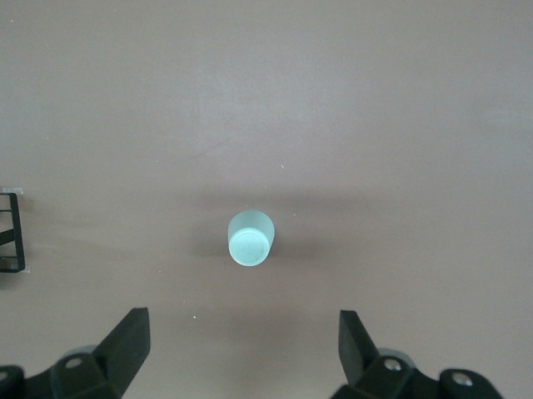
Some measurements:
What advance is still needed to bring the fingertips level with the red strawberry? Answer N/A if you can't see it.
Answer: N/A
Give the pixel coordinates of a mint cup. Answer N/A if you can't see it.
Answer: x=251, y=238
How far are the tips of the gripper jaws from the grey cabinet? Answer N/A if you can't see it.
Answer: N/A
